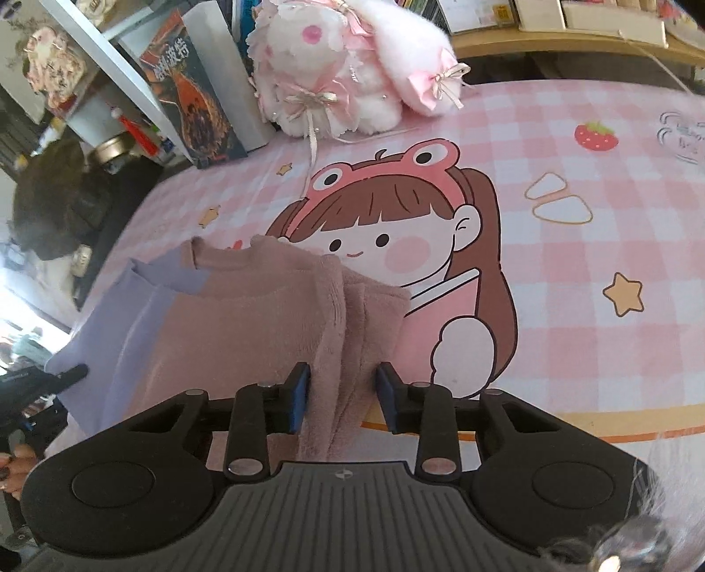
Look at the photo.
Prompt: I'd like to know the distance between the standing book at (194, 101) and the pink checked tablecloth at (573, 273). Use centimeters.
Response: 45.8 centimeters.

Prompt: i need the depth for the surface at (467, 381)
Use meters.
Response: 0.146 meters.

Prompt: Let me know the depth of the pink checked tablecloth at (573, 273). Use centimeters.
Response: 14.4 centimeters.

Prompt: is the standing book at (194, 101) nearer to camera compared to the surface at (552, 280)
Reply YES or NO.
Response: NO.

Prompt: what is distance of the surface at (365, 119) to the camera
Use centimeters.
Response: 27.4 centimeters.

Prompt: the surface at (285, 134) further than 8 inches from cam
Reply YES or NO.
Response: YES.

